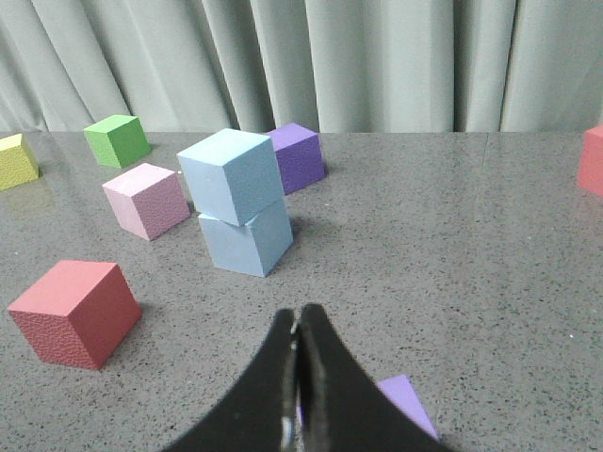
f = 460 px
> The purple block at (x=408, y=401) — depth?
Somewhere near 23.6 cm.
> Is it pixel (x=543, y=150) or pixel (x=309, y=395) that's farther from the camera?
Pixel (x=543, y=150), by depth.
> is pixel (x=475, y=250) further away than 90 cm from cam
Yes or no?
No
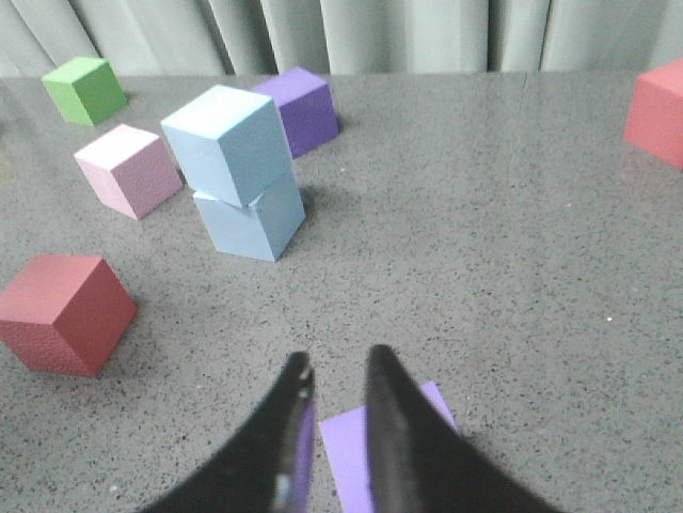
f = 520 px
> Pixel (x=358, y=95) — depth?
Somewhere near 61.7 cm.
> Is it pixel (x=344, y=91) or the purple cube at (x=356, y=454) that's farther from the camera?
Pixel (x=344, y=91), by depth.
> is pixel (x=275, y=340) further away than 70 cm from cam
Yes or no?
No
